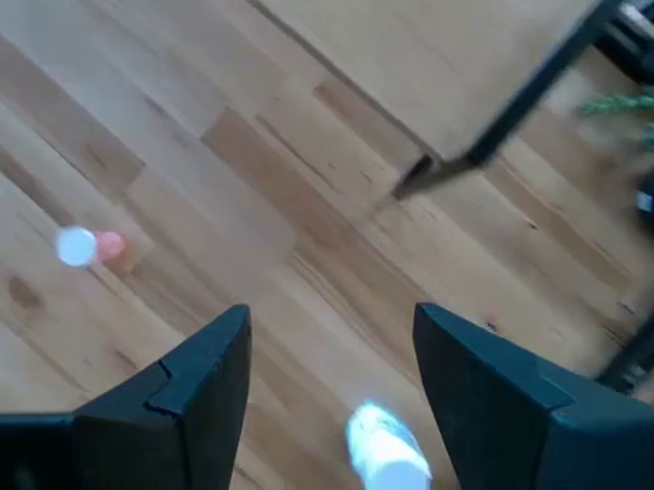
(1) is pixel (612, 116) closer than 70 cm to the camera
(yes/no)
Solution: yes
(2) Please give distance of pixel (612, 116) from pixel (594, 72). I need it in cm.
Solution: Roughly 4.0 cm in a straight line.
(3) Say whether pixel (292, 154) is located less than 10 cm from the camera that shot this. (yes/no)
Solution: no
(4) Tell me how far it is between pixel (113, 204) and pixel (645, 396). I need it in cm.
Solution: Around 46.5 cm, point to point.
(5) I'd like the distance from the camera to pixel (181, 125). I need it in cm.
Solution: I'd say 35.7 cm.
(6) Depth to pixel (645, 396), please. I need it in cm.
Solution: The camera is 37.6 cm from pixel (645, 396).
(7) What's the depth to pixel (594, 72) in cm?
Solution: The depth is 38.4 cm.
